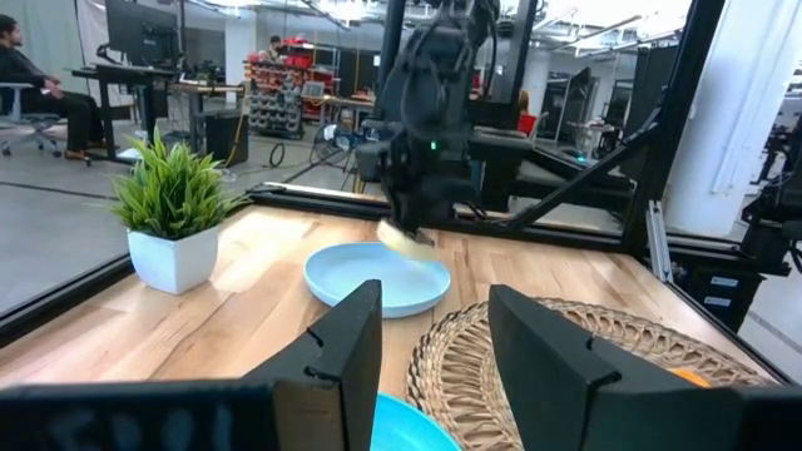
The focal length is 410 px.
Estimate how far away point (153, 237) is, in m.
0.43
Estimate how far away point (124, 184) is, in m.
0.44
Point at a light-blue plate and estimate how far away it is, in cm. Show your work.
Location: (343, 264)
Opposite edges: (306, 263), (442, 294)
Apparent span = sqrt((442 - 306)^2 + (294 - 263)^2) = 139 px
Actual span ≈ 17.8 cm
Distance = focal length * actual span / apparent span = 410 * 17.8 / 139 = 52.5 cm
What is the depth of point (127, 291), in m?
0.45
